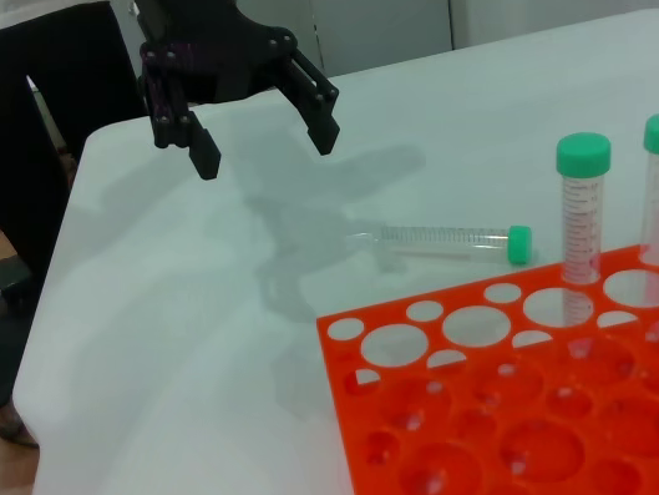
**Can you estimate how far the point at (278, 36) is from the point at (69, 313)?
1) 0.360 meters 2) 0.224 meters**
2) 0.224 meters

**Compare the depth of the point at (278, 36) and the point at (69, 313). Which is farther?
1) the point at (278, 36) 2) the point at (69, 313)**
2) the point at (69, 313)

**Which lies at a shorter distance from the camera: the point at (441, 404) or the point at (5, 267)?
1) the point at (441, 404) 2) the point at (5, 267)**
1) the point at (441, 404)

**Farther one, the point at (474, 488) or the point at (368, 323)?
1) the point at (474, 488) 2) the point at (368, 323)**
2) the point at (368, 323)

